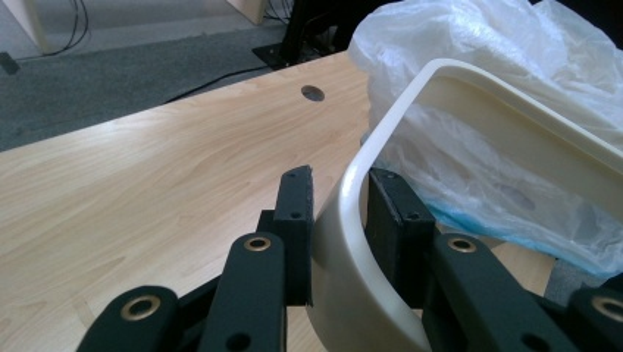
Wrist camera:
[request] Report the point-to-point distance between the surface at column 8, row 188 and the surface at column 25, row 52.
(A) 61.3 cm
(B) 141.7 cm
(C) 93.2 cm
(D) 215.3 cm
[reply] B
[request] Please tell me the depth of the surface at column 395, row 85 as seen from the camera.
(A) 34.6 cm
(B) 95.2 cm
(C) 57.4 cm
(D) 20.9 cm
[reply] D
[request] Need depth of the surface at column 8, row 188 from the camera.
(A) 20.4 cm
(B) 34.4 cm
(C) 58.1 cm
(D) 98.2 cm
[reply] B
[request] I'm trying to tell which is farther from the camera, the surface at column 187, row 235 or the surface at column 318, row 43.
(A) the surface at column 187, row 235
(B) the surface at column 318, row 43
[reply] B
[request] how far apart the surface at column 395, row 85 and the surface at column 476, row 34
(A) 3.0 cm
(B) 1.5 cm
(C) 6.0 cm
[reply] C
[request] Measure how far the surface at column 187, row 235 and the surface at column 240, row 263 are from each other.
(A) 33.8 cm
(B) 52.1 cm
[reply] A
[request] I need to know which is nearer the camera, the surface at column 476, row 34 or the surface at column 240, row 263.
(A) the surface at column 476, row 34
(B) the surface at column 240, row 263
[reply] B
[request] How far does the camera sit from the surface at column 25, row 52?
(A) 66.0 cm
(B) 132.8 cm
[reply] B
